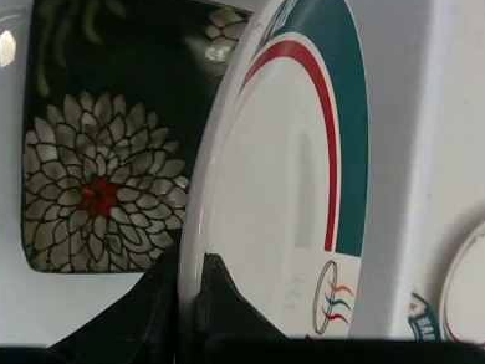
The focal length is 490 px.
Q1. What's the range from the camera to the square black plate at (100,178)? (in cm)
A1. About 30.8cm from the camera.

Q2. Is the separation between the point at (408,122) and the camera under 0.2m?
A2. nope

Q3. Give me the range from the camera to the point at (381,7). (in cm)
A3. About 31.0cm from the camera.

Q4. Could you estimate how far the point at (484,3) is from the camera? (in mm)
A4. About 534mm from the camera.

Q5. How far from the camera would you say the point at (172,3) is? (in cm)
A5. It's roughly 31.6cm from the lens.

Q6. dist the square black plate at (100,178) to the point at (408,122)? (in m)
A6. It comes to 0.197m.

